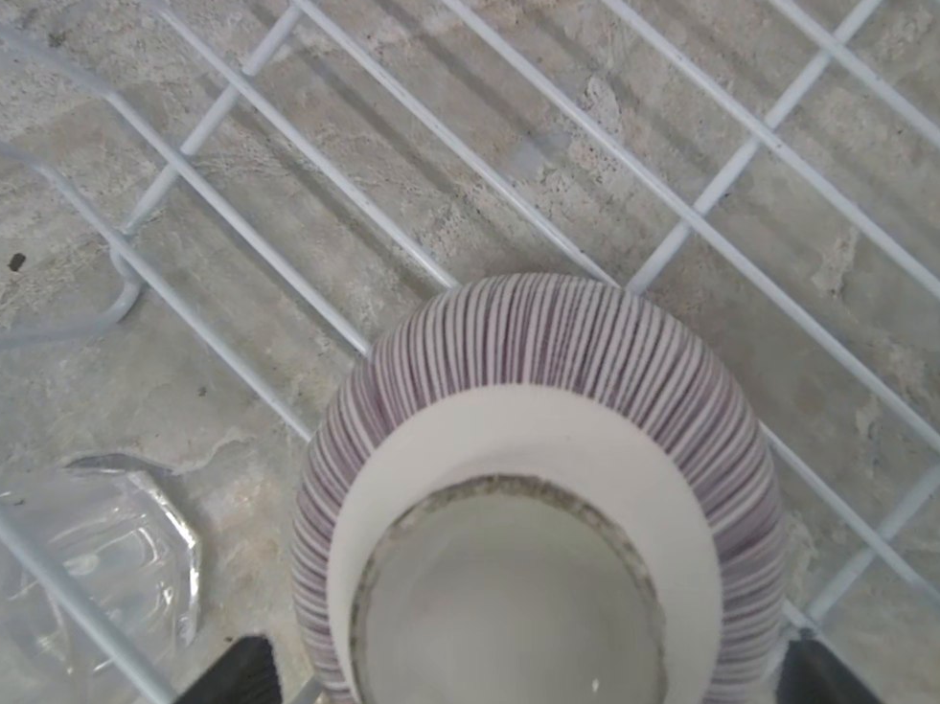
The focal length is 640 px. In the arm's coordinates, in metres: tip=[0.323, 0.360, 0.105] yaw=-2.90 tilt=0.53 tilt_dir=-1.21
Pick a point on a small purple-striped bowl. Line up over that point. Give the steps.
Small purple-striped bowl: pixel (540, 535)
Where the gripper would land: (522, 659)
Offset right in the image ≈ 0.003 m
Offset up in the image ≈ 0.018 m
Image right, in the arm's axes = (cos(yaw), sin(yaw)) = (cos(-2.90), sin(-2.90)) = (-0.971, -0.239)
Image up, in the arm's axes = (-sin(yaw), cos(yaw)) = (0.239, -0.971)
Move = offset right * image right + offset up * image up = 0.003 * (-0.971, -0.239) + 0.018 * (0.239, -0.971) = (0.001, -0.018) m
New position = tip + move = (0.323, 0.360) + (0.001, -0.018) = (0.324, 0.342) m
Distance to move = sqrt(0.001^2 + (-0.018)^2) = 0.018 m
Lined up before the move (within 0.02 m)? 0.018 < 0.02, so yes
